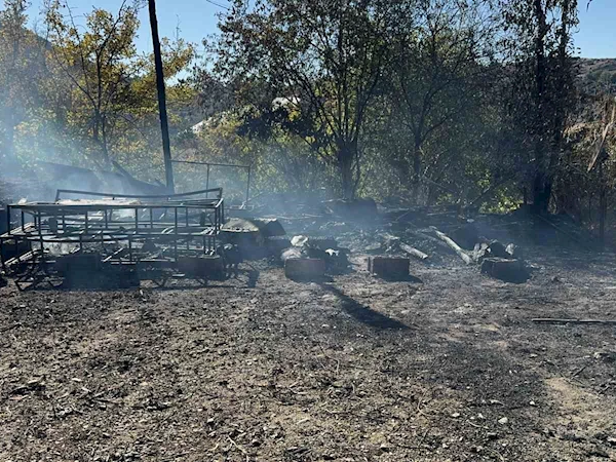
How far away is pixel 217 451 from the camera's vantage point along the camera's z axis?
12.8 feet

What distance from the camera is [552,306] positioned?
756cm

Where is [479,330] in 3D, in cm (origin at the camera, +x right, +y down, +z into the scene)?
(202, 116, 654)

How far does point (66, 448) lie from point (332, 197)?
1566cm

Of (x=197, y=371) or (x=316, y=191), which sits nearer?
(x=197, y=371)

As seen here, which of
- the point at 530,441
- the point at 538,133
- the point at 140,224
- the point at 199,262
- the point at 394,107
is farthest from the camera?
the point at 394,107

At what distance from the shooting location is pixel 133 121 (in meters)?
24.0

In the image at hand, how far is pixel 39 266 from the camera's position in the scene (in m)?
9.72

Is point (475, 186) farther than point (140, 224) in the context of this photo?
Yes

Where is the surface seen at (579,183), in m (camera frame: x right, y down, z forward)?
(6.77, -1.19, 13.81)

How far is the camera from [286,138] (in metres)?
20.1

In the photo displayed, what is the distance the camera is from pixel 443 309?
7.43 meters

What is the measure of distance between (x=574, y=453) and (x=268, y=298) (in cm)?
482

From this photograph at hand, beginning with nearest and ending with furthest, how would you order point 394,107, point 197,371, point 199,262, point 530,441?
point 530,441, point 197,371, point 199,262, point 394,107

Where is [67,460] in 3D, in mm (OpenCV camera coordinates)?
(-1599, 1525, 3792)

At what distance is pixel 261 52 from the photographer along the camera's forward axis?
16989 millimetres

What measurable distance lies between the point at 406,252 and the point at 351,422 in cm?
717

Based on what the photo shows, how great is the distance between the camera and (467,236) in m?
11.9

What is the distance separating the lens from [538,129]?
14.6 m

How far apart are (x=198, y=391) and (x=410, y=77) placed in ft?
45.0

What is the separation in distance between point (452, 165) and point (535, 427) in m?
14.2

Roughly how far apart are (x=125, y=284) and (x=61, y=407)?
4292 mm

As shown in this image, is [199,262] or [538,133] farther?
[538,133]
